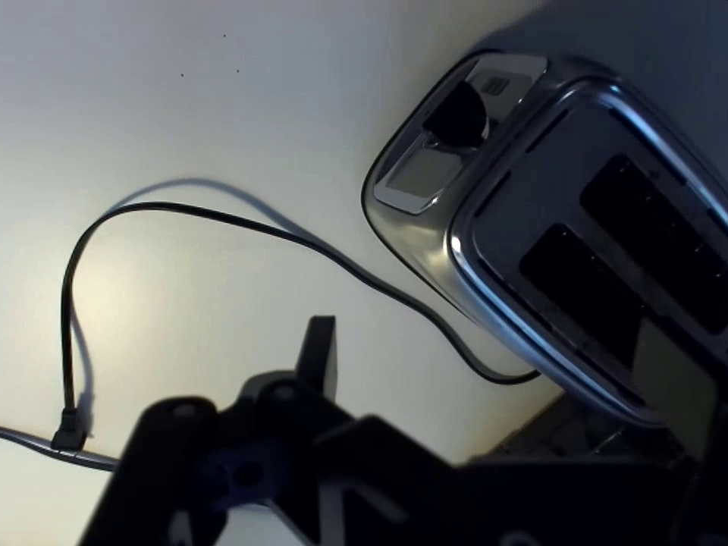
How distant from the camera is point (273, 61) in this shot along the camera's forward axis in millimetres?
429

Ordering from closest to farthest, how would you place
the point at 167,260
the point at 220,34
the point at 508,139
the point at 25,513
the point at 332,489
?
the point at 332,489 → the point at 508,139 → the point at 220,34 → the point at 167,260 → the point at 25,513

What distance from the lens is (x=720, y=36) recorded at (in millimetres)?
469

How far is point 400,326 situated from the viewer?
0.498 m

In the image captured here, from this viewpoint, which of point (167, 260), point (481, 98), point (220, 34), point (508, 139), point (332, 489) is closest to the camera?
point (332, 489)

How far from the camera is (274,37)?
425 millimetres

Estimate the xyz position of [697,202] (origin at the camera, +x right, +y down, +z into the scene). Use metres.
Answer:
(0.190, -0.040, 0.311)

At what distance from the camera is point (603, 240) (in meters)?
0.311

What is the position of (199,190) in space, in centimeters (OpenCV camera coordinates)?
(-13.0, -6.5, 44.8)

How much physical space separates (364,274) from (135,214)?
190 millimetres

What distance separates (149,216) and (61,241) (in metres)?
0.071

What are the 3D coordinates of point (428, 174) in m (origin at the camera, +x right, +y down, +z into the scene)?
(0.040, -0.060, 0.339)

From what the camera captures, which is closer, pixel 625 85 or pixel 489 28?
pixel 625 85

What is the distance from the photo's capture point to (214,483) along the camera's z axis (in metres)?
0.111

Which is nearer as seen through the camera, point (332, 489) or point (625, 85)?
point (332, 489)

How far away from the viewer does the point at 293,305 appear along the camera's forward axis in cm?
48.2

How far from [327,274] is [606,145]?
253 millimetres

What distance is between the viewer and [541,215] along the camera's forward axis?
0.302m

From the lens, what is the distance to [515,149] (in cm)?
28.9

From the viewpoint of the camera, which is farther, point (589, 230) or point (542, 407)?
point (542, 407)

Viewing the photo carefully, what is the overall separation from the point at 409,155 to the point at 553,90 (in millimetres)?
125

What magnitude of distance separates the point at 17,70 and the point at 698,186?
0.462 m

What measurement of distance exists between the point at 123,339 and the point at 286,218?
0.171 m
